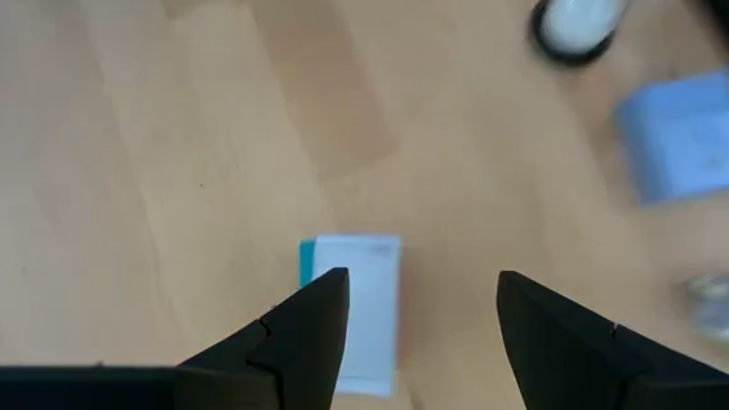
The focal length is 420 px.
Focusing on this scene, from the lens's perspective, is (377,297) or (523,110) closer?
(377,297)

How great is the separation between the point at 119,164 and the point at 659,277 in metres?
0.297

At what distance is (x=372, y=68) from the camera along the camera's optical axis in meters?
0.239

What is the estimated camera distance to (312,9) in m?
0.249

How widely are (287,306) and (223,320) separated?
0.155 metres

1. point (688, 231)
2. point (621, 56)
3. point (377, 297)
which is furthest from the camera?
point (621, 56)

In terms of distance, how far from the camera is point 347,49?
0.796 ft

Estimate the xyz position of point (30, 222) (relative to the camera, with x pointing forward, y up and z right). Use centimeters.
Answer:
(23.9, -1.0, -18.6)

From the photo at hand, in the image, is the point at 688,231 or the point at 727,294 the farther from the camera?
the point at 688,231

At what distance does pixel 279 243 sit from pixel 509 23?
0.588ft

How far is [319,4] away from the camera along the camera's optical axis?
0.250 meters

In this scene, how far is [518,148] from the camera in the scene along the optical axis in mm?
223

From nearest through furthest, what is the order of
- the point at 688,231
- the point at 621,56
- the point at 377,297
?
the point at 377,297
the point at 688,231
the point at 621,56

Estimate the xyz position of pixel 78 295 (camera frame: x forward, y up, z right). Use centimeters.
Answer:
(22.9, -4.9, -15.4)

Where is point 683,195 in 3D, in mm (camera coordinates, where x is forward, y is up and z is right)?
(190, 5, 152)

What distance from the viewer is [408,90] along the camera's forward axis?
235 mm

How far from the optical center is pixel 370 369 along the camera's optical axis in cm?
16.3

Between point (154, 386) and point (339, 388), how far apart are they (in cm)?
14.1

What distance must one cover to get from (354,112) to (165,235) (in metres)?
0.123

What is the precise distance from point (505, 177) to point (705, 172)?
3.60 inches

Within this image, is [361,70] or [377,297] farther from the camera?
[361,70]

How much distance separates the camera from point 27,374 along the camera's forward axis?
36 mm

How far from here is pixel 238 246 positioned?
226 millimetres
